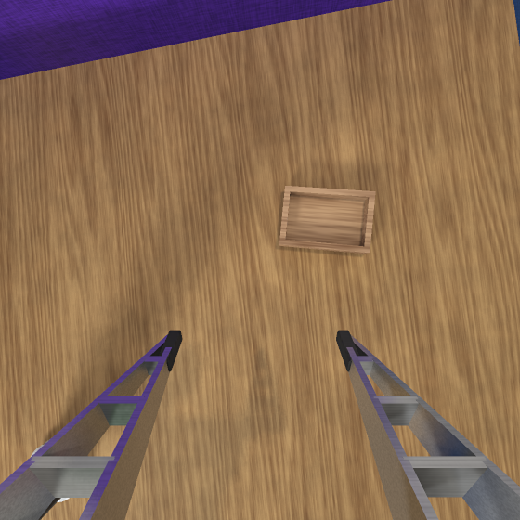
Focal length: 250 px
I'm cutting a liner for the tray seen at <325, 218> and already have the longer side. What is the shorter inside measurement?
Roughly 67 mm.
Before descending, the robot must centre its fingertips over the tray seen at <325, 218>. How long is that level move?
Roughly 122 mm.
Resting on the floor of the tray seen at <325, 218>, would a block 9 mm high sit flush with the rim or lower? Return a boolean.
True
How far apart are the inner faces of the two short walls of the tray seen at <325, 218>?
Roughly 106 mm.
